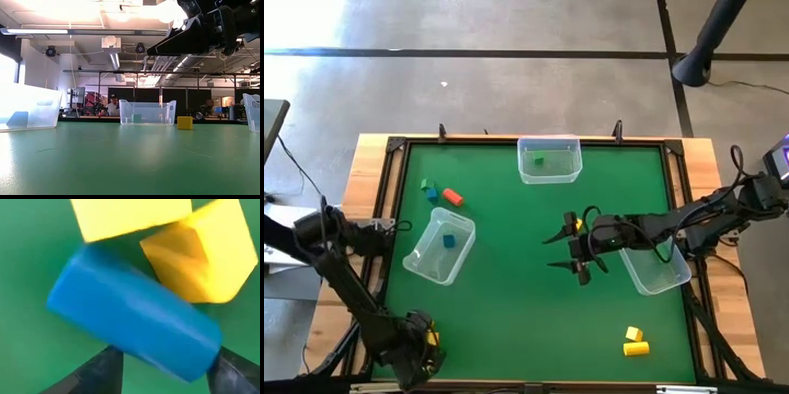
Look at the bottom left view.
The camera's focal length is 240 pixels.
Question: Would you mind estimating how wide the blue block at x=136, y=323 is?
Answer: 1.0 inches

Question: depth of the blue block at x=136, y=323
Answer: 3.2 inches

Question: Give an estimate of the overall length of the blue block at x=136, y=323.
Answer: 2.4 inches

